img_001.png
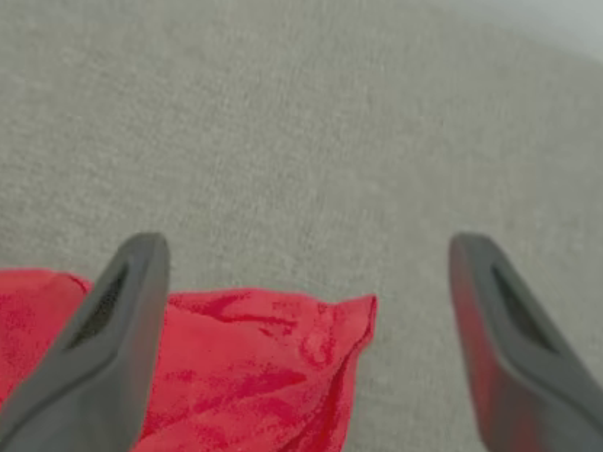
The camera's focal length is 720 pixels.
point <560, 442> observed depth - 75 millimeters
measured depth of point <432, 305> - 314 millimeters
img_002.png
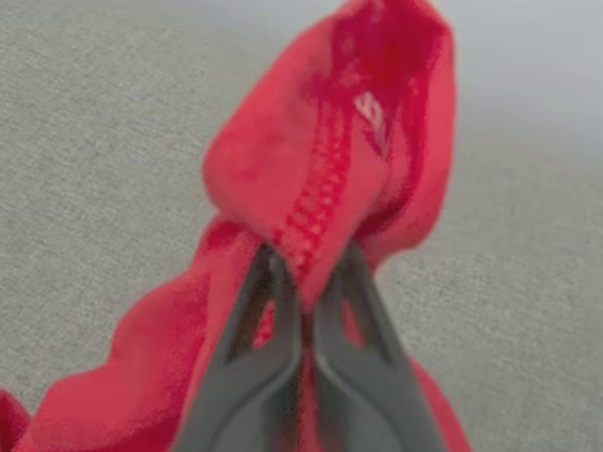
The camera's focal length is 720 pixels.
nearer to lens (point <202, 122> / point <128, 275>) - point <128, 275>
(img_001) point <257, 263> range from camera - 298 millimeters
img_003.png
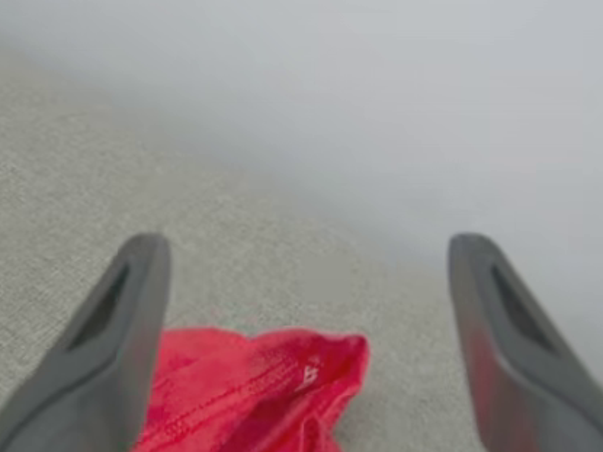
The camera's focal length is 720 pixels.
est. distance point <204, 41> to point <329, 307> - 281 millimeters
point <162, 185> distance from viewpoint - 369 millimeters
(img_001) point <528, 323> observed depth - 91 millimeters
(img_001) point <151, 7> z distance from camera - 352 millimeters
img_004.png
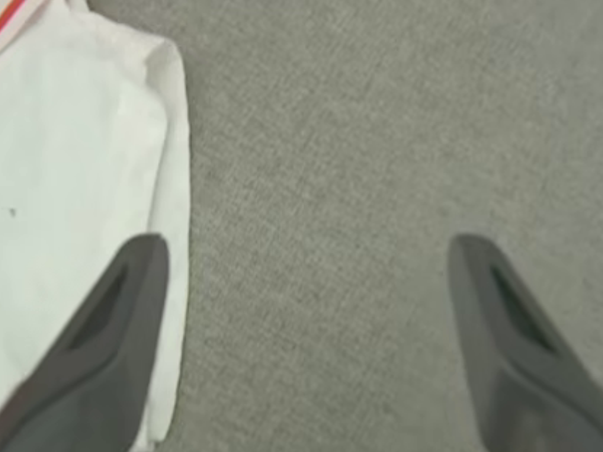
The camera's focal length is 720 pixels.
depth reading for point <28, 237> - 225 millimeters
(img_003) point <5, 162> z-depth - 353 millimeters
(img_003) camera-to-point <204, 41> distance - 528 millimeters
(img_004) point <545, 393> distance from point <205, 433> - 168 millimeters
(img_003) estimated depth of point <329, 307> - 325 millimeters
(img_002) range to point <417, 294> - 323 millimeters
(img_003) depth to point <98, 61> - 595 millimeters
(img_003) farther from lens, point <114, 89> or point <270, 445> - point <114, 89>
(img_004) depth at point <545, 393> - 79 millimeters
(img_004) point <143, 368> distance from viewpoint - 94 millimeters
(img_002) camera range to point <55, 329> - 284 millimeters
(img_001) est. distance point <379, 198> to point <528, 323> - 244 millimeters
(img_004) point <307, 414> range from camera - 236 millimeters
